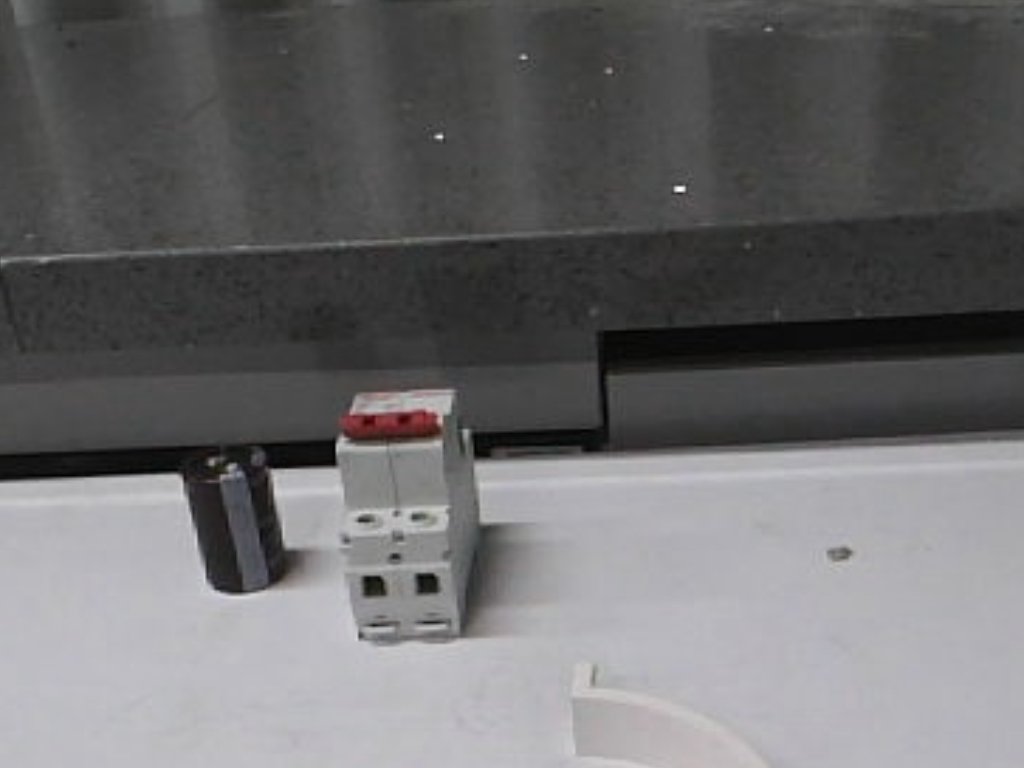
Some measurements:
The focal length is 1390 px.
Prompt: Let me know the length of the dark cylinder. (in mm) Roughly is fine. Leave out the unit.
Response: 51

Prompt: What gripper opening do I need for the dark cylinder? (in mm) Roughly is fine. Leave out the unit.
Response: 28

Prompt: If I'm looking through this camera, how far away is the white breaker? (in mm) Roughly is fine. Leave out the unit.
Response: 446

Prompt: Range to the dark cylinder? (in mm) Roughly is fine. Leave out the unit.
Response: 482

